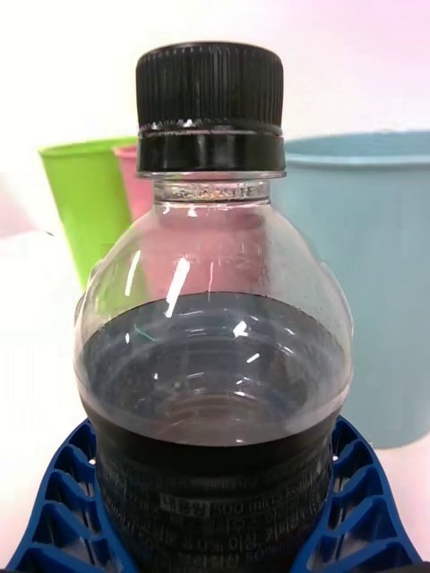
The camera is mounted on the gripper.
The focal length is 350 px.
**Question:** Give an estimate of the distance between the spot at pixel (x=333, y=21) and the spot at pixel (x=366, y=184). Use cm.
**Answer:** Approximately 23.8 centimetres

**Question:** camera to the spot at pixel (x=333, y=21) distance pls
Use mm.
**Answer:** Approximately 325 millimetres

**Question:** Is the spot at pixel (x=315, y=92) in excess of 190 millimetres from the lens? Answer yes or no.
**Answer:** Yes

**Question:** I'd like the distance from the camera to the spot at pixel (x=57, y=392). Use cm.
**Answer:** Approximately 38.1 centimetres

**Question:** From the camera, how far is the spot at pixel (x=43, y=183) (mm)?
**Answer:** Approximately 810 millimetres

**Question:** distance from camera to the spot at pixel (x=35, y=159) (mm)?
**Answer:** Approximately 784 millimetres

